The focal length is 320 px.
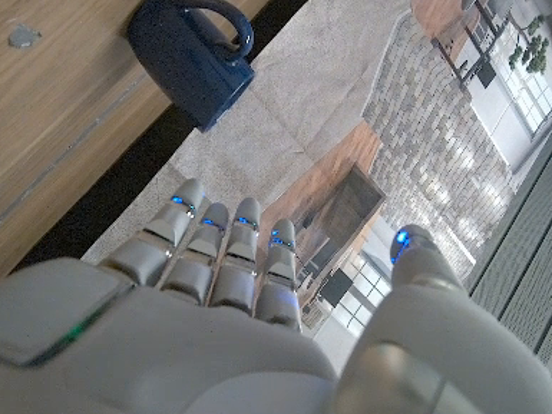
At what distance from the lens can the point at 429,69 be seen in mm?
845

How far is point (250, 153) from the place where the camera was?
688mm

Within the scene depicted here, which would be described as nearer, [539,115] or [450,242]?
[450,242]

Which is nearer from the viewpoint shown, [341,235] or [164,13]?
[164,13]

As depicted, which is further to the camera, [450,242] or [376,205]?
[450,242]

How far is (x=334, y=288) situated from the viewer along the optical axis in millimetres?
749

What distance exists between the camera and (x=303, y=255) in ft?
2.377

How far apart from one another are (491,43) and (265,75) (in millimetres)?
793

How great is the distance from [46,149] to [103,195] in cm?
29.8

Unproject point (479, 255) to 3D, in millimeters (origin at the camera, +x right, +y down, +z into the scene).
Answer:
(603, 134, 904)

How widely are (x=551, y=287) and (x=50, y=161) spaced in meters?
1.829

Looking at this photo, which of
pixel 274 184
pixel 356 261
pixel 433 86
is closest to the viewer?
pixel 274 184

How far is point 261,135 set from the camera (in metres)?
0.696

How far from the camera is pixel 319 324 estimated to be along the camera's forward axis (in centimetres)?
73.6

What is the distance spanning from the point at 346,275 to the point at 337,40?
50.9 centimetres

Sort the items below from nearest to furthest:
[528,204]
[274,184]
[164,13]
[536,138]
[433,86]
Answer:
[164,13] < [274,184] < [433,86] < [536,138] < [528,204]

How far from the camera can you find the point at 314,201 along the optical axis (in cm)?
73.4

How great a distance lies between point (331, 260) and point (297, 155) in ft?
0.790

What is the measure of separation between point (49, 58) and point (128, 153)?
0.423m

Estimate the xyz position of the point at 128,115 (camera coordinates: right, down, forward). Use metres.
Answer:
(-0.222, -0.127, 0.504)

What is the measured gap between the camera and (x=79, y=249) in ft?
2.010

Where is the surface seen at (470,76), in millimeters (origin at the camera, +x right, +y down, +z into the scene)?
(583, -357, 948)

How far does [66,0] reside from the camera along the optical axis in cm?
22.5
